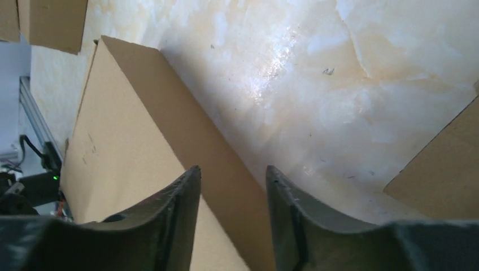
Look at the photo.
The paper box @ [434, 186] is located 0.10 metres from the end effector's fingertips.
